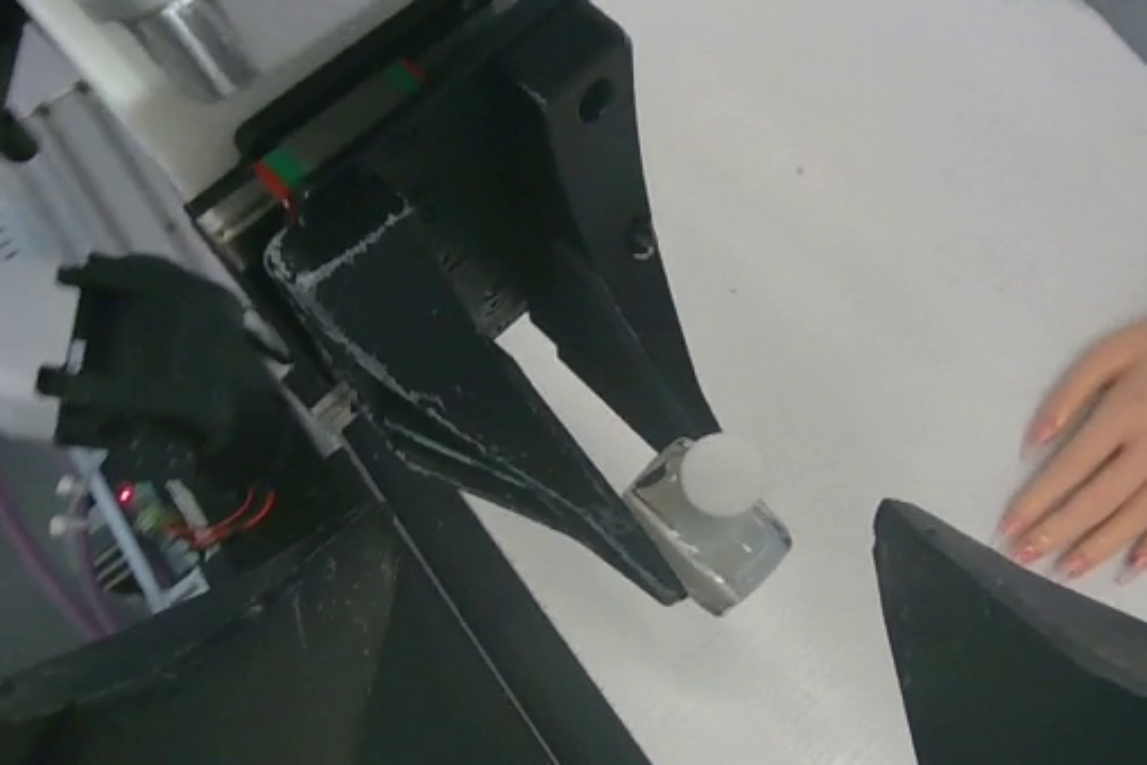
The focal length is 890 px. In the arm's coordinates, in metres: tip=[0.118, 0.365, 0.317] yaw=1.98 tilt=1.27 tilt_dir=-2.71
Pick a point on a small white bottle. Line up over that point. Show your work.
Small white bottle: at (697, 503)
Spot straight below the gripper: (658, 590)
Gap right in the image ≈ 0.011 m
Gap up in the image ≈ 0.005 m
Image right, in the arm's axes = (cos(yaw), sin(yaw)) = (cos(1.98), sin(1.98)) = (-0.398, 0.917)
Image up, in the arm's axes = (-sin(yaw), cos(yaw)) = (-0.917, -0.398)
Move = gap right × image right + gap up × image up = 0.011 × (-0.398, 0.917) + 0.005 × (-0.917, -0.398) = (-0.009, 0.008) m
Target = tip + move = (0.118, 0.365) + (-0.009, 0.008) = (0.109, 0.373) m
Length of the move = √((-0.009)² + 0.008²) = 0.012 m
Already lined up (within 0.02 m)? 0.012 < 0.02, so yes
